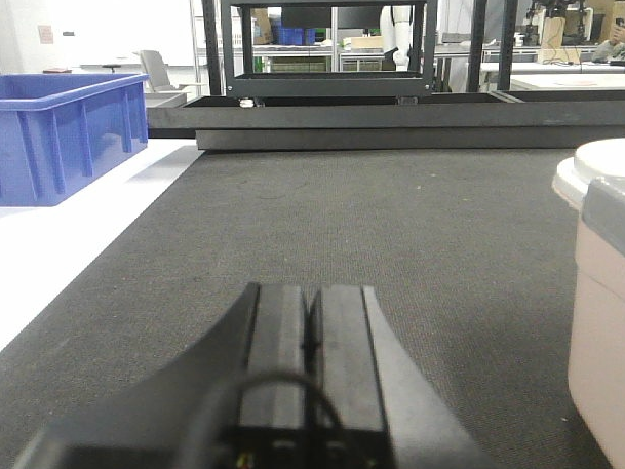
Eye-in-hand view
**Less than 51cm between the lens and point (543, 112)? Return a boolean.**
false

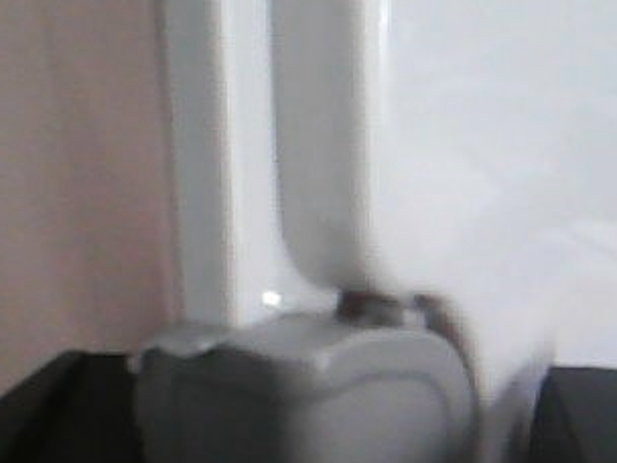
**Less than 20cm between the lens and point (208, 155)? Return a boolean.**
true

